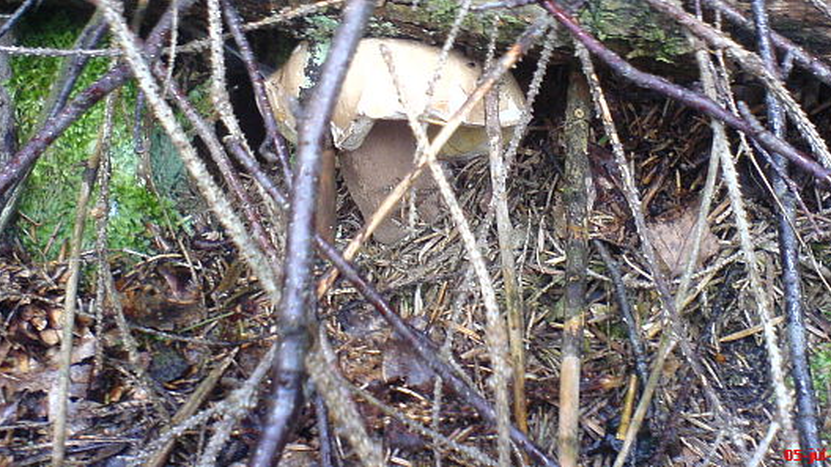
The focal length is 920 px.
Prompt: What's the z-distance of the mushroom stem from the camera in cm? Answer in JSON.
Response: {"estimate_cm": 47.2}

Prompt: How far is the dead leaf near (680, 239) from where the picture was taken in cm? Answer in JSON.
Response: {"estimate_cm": 43.8}

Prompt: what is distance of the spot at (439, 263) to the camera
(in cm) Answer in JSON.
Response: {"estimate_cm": 45.9}

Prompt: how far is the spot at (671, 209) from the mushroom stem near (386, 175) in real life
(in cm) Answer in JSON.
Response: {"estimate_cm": 14.2}

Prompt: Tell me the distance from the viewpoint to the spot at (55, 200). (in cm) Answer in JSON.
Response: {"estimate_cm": 46.1}

